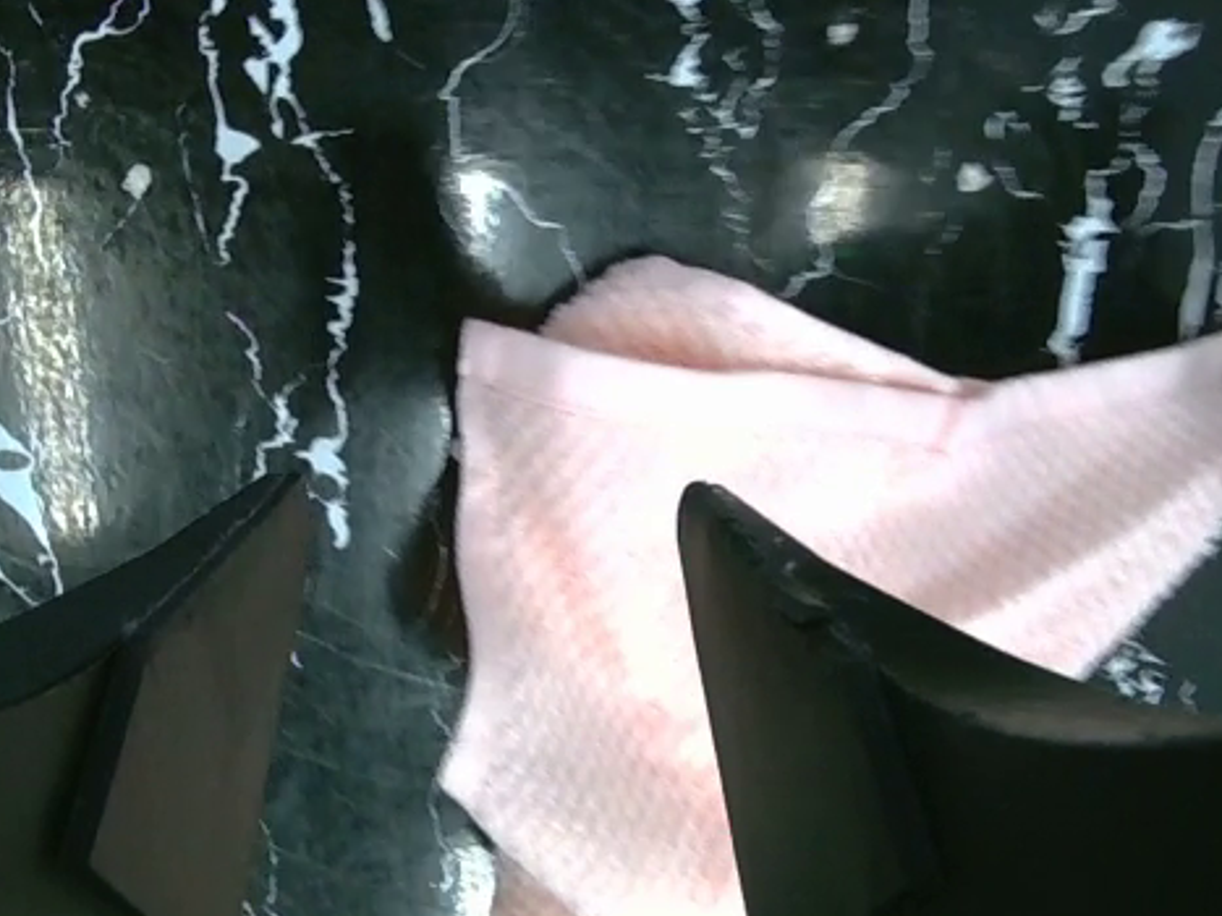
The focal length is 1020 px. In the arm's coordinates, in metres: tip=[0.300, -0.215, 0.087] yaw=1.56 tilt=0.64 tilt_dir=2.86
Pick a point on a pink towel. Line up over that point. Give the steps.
Pink towel: pixel (1040, 506)
Where the gripper would land: (423, 373)
Gap right in the picture ≈ 0.145 m
Gap up in the picture ≈ -0.032 m
Picture right, in the arm's axes = (cos(yaw), sin(yaw)) = (cos(1.56), sin(1.56)) = (0.011, 1.000)
Picture up, in the arm's axes = (-sin(yaw), cos(yaw)) = (-1.000, 0.011)
Move = gap right · picture right + gap up · picture up = 0.145 · (0.011, 1.000) + (-0.032) · (-1.000, 0.011) = (0.034, 0.145) m
Target = tip + move = (0.300, -0.215) + (0.034, 0.145) = (0.334, -0.070) m
Distance to move = √(0.034² + 0.145²) = 0.149 m
Lined up to begin with (within 0.02 m)? 0.149 ≥ 0.02, so no
